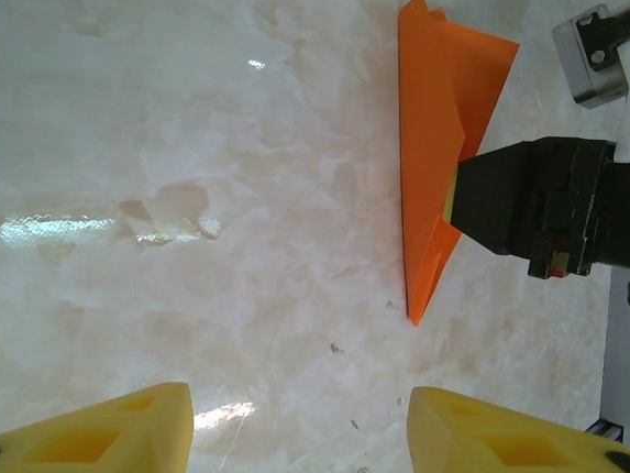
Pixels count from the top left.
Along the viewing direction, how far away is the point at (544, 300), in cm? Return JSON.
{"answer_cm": 44.6}
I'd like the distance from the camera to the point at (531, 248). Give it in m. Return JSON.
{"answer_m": 0.209}
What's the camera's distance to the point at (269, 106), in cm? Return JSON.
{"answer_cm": 21.8}
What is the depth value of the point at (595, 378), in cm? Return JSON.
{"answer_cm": 56.6}
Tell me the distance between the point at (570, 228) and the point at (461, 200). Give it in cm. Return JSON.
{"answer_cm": 5.5}
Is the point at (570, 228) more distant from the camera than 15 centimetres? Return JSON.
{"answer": true}
